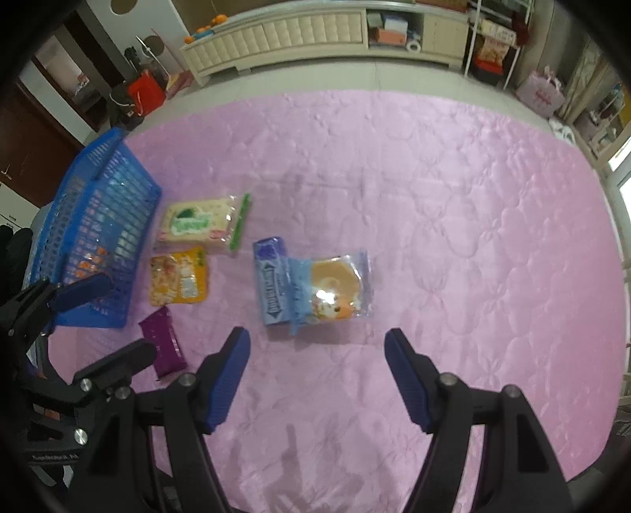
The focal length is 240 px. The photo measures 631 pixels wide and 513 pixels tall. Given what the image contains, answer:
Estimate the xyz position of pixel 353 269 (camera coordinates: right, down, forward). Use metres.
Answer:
(0.029, 0.000, 0.196)

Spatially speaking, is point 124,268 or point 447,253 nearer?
point 447,253

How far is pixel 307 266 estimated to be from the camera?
19.9 cm

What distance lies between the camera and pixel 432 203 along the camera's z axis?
0.725ft

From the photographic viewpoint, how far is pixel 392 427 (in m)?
0.168

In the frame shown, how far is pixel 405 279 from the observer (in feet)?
0.670

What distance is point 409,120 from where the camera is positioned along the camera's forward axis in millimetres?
258

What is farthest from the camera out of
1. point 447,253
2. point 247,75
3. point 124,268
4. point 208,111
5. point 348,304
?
point 247,75

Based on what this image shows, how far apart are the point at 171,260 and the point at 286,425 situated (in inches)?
8.39

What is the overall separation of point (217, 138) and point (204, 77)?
146.7 cm

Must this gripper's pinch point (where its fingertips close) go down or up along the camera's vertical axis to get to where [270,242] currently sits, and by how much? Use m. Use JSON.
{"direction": "up", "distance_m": 0.061}

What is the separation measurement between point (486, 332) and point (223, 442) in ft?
0.900

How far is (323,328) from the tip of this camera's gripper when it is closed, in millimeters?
75

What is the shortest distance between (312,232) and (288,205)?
0.136 feet

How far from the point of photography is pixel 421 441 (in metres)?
0.159

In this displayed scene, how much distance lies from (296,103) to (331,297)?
29.2cm

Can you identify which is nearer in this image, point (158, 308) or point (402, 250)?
point (402, 250)

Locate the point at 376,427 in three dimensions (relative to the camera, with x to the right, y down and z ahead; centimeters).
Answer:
(5.1, 13.6, 17.1)

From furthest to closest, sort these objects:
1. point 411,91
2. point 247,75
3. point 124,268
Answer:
1. point 247,75
2. point 411,91
3. point 124,268

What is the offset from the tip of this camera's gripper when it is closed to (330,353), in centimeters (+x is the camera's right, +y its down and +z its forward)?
(1.0, 3.5, 6.7)

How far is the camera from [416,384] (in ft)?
0.224

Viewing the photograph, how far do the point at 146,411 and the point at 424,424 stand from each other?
3.42 inches

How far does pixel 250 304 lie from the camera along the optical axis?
0.219m

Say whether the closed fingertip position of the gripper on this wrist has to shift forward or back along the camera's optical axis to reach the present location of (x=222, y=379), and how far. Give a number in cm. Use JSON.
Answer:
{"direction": "back", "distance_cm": 5.5}

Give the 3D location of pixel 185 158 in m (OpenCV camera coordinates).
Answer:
(-0.202, -0.168, 0.300)

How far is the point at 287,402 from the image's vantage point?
18.8 centimetres

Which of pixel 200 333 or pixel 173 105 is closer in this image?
pixel 200 333
